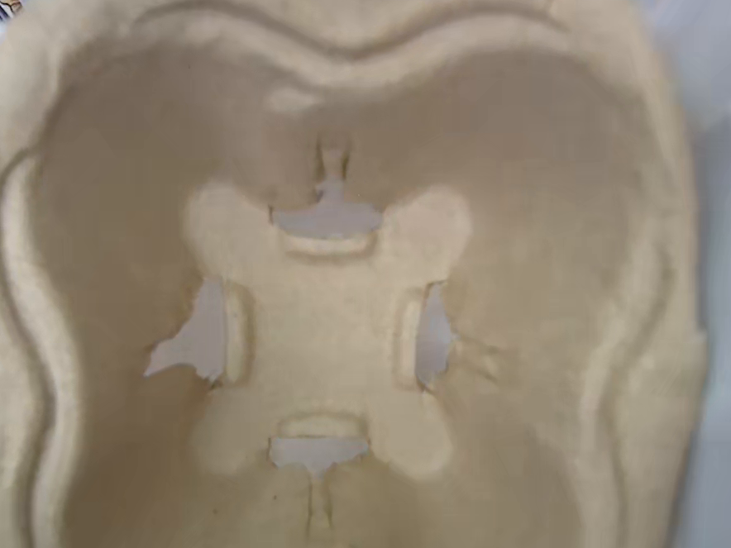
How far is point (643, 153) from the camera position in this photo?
7.9 cm

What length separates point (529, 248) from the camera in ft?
0.31

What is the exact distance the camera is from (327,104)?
84 mm

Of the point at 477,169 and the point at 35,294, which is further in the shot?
the point at 477,169

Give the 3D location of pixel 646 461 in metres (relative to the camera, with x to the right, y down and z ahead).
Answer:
(0.039, 0.025, 0.078)

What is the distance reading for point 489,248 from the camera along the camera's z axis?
0.334 feet

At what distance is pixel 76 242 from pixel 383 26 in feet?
0.17

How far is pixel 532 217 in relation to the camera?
93mm

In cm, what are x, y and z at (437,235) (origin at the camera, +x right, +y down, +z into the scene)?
(1.3, -0.6, 10.7)

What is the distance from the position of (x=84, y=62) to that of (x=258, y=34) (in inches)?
0.89

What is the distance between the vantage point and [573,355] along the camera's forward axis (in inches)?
3.31

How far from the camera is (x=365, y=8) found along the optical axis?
0.08 metres

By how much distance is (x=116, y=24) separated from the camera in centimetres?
7.3

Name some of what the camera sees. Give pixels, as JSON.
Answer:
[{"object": "pulp carrier", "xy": [317, 321]}]

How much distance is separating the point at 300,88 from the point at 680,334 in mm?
60

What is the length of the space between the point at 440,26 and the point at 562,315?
0.139 ft

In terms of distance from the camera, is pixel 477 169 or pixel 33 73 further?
pixel 477 169
